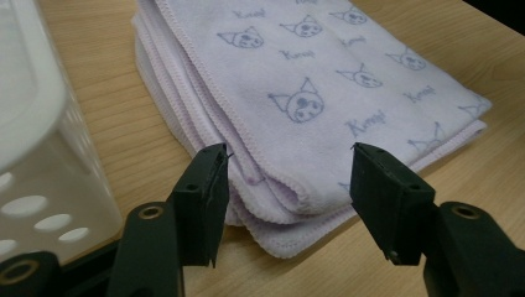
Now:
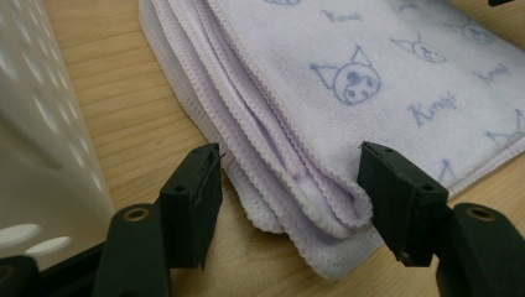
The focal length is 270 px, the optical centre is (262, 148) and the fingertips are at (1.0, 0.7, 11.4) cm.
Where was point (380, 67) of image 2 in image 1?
[324, 93]
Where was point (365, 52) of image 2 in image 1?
[313, 82]
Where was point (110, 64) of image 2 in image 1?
[113, 100]
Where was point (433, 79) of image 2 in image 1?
[368, 101]
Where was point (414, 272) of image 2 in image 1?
[358, 253]
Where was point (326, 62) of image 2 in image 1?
[280, 92]
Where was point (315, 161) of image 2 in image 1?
[268, 167]
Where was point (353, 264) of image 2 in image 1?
[302, 245]
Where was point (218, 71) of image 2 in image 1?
[196, 104]
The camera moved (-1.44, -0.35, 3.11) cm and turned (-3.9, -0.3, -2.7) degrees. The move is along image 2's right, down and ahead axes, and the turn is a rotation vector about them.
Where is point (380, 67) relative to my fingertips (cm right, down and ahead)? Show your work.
In image 1: (324, 93)
Lens distortion: small
Corrected for the turn = (324, 93) rotated by (3.9, 0.3, 2.7) degrees = (330, 77)
Disparity in x = 330 - 380 = -50 px
Pixels from centre = 330 - 262 = 68 px
Depth = (focal length * move right - pixels from centre * move ahead) / disparity = (270 * (-1.44) - 68 * 3.11) / (-50) = (-388.8 - 211.48) / (-50) = -600.28 / (-50) = 12.0 cm
Right of the camera = (x - centre x) * depth / focal length = (380 - 262) * 12.0 / 270 = 5.2 cm
Down from the camera = (y - centre y) * depth / focal length = (67 - 148) * 12.0 / 270 = -3.6 cm
Offset = (right, down, depth) - fingertips = (5.2, -3.6, 12.0) - (1.0, 0.7, 11.4) = (4.2, -4.3, 0.6) cm
If I closed now, would that point be between the fingertips? no
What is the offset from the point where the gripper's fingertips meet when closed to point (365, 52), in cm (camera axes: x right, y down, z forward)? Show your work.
In image 1: (313, 82)
Lens distortion: small
Corrected for the turn = (313, 82) rotated by (3.9, 0.3, 2.7) degrees = (319, 65)
Disparity in x = 319 - 365 = -46 px
Pixels from centre = 319 - 262 = 57 px
Depth = (focal length * move right - pixels from centre * move ahead) / disparity = (270 * (-1.44) - 57 * 3.11) / (-46) = (-388.8 - 177.27) / (-46) = -566.07 / (-46) = 12.3 cm
Right of the camera = (x - centre x) * depth / focal length = (365 - 262) * 12.3 / 270 = 4.7 cm
Down from the camera = (y - centre y) * depth / focal length = (52 - 148) * 12.3 / 270 = -4.4 cm
Offset = (right, down, depth) - fingertips = (4.7, -4.4, 12.3) - (1.0, 0.7, 11.4) = (3.7, -5.1, 0.9) cm
If I closed now, would that point be between the fingertips? no
